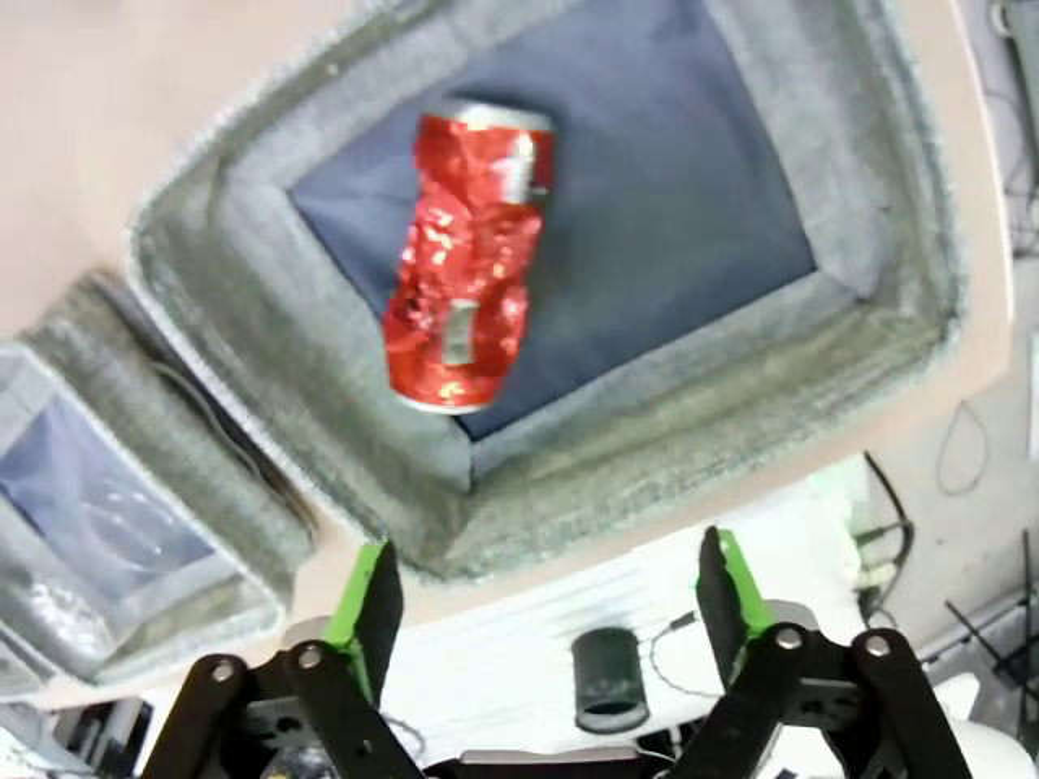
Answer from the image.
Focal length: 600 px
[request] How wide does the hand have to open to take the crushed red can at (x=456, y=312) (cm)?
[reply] 4.9 centimetres
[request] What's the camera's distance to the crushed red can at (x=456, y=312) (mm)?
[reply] 236 millimetres
